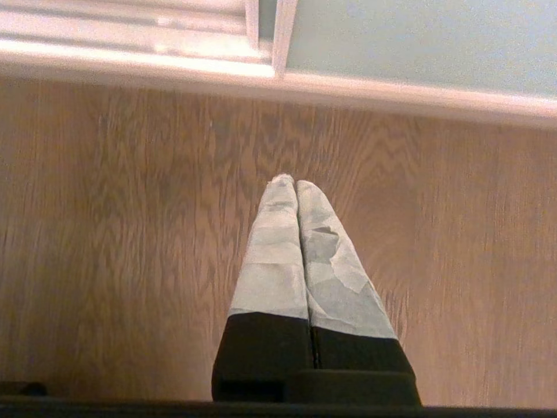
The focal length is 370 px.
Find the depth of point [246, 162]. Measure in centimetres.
Maybe 58.4cm.
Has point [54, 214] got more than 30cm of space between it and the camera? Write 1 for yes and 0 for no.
1
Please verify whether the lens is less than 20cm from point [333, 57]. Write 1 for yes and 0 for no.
0
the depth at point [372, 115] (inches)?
That's 24.0in.
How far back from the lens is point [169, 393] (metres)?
The depth is 0.551m.
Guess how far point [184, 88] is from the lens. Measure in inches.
It's about 22.6in away.
